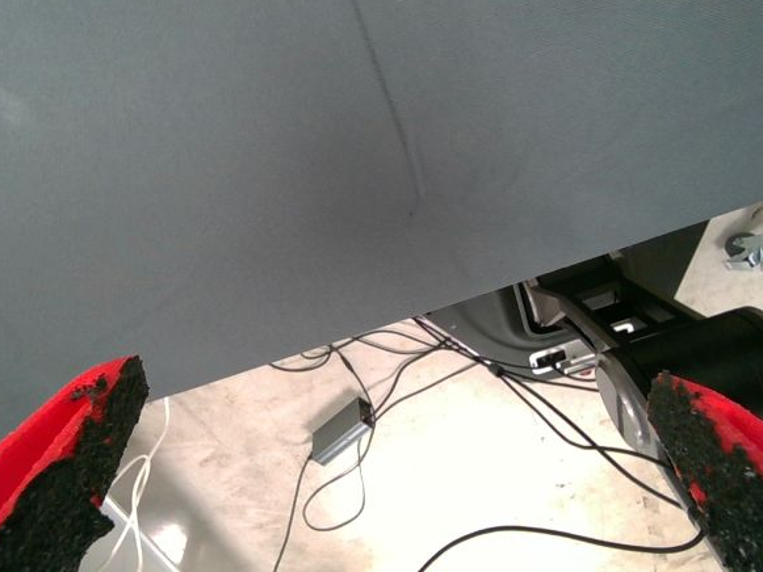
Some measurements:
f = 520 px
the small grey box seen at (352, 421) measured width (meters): 0.1
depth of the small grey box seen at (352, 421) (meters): 1.5
